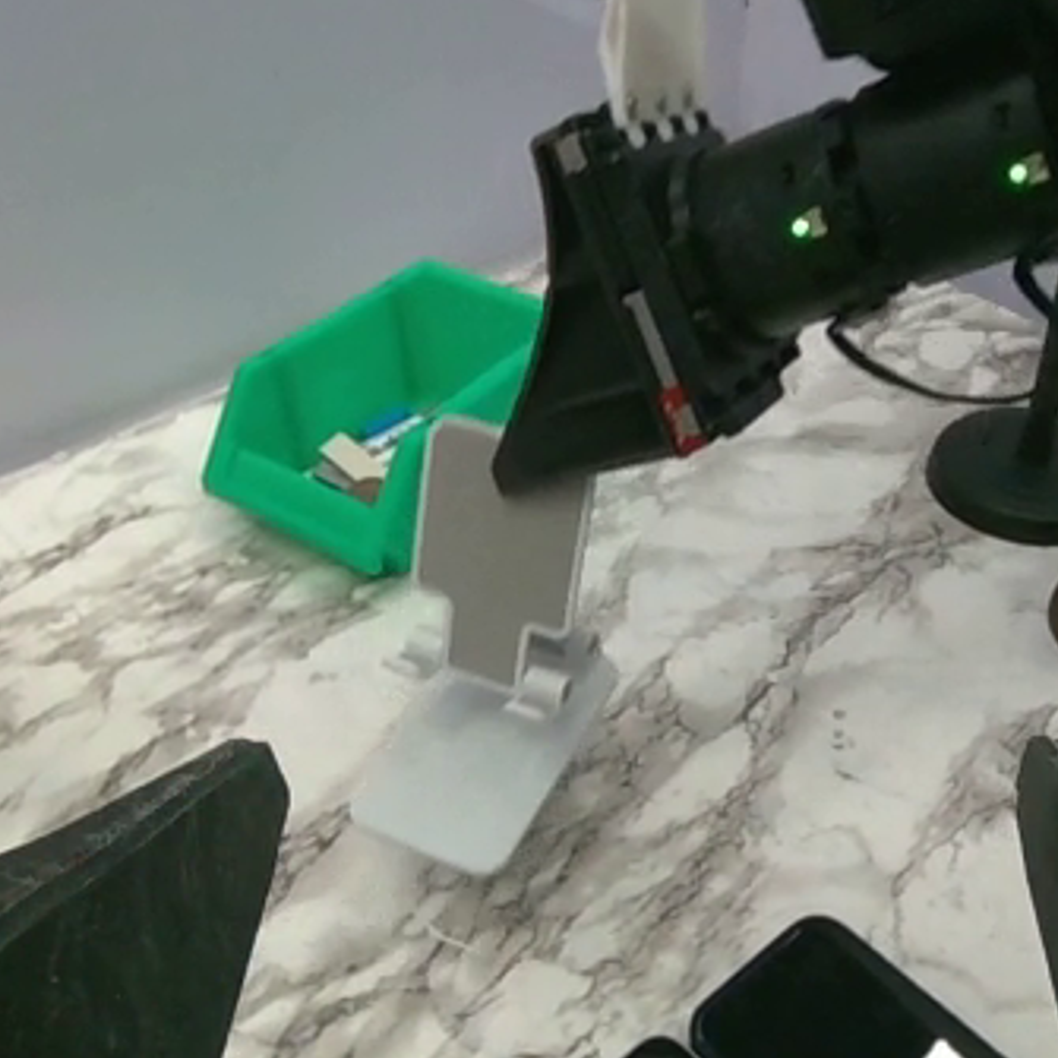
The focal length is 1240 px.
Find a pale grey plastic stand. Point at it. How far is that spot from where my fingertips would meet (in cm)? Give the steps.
Where the fingertips would meet: at (649, 769), depth ≈ 14.9 cm
Pale grey plastic stand: at (459, 784), depth ≈ 45.8 cm
Forward = object depth − fingertip depth = 45.8 − 14.9 = 30.9 cm
Right of the fingertips ≈ -8.4 cm
Down from the fingertips ≈ 4.5 cm
Total distance = √(forward² + right² + down²) = √(30.9² + (-8.4)² + 4.5²) = 32.3 cm
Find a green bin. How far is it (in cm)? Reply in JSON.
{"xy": [437, 345], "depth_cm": 71.6}
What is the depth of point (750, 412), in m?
0.378
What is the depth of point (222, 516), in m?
0.659
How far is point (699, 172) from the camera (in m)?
0.345
